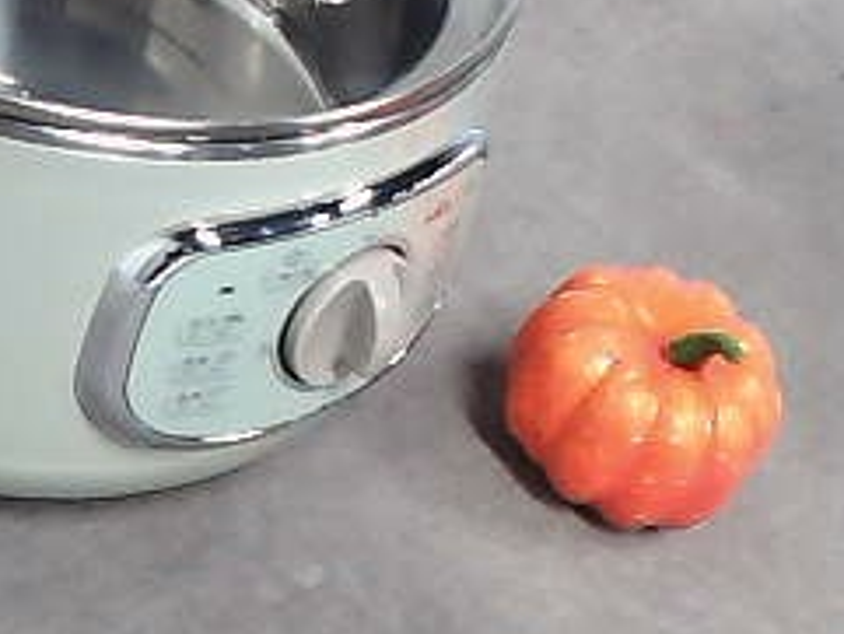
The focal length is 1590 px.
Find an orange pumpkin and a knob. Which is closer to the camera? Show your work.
Orange pumpkin: at (646, 390), depth ≈ 46.1 cm
Knob: at (358, 320), depth ≈ 38.8 cm
Depths: 38.8 < 46.1
Closer to the camera: knob
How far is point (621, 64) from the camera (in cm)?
65.0
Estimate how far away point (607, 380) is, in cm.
46.3
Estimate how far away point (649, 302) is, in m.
0.482
